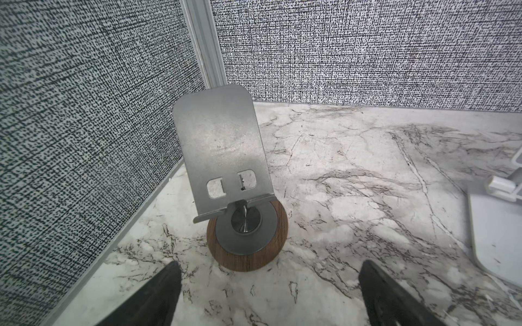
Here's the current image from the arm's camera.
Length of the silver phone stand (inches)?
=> 6.5 in
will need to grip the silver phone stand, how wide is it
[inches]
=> 2.7 in
